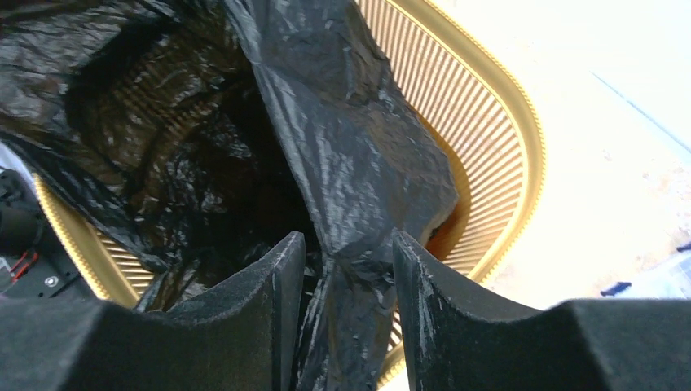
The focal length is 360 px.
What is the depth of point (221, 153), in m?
0.299
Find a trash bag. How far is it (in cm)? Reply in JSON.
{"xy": [207, 117], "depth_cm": 28.4}
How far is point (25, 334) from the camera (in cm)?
3.2
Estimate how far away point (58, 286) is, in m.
0.458
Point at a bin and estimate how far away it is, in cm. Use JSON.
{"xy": [466, 97], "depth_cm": 23.3}
